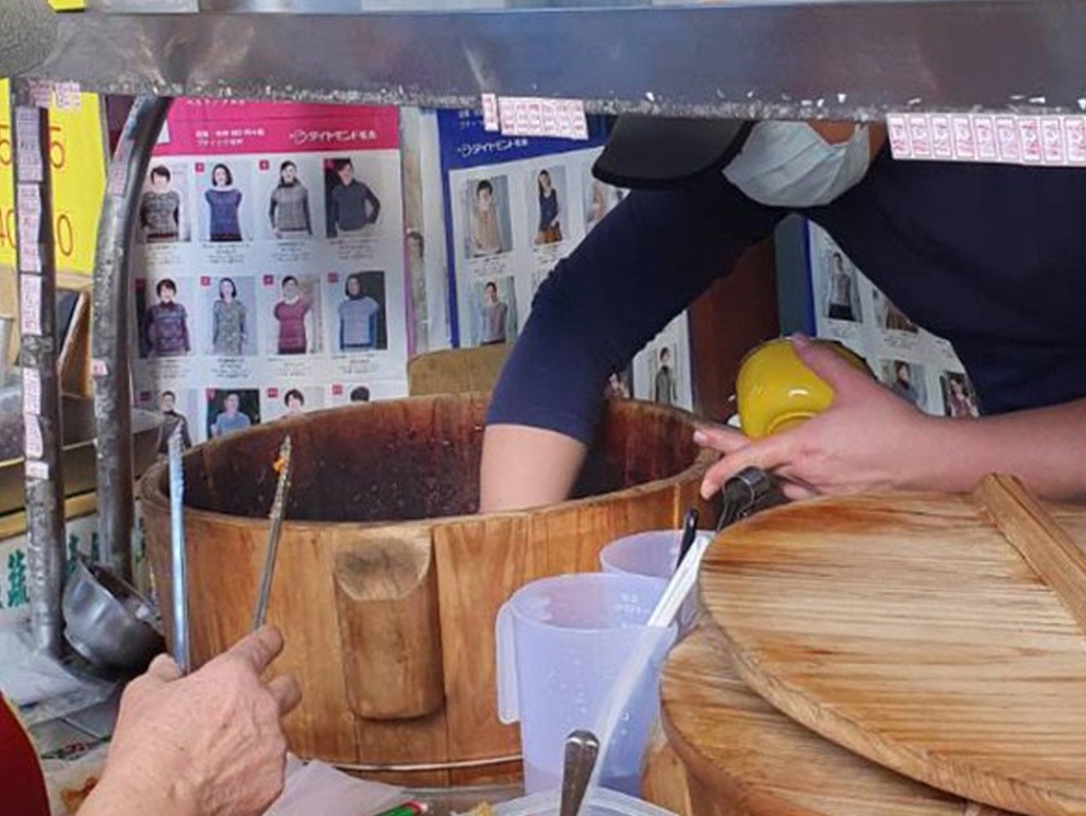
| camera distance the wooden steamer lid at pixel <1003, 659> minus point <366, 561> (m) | -0.4 |
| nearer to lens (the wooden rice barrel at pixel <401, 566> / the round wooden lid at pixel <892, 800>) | round wooden lid |
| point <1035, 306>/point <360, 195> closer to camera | point <1035, 306> |
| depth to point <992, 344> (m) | 2.8 |
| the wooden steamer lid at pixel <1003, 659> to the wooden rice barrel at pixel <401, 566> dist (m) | 0.5 |
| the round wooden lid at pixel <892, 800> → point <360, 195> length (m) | 1.8 |
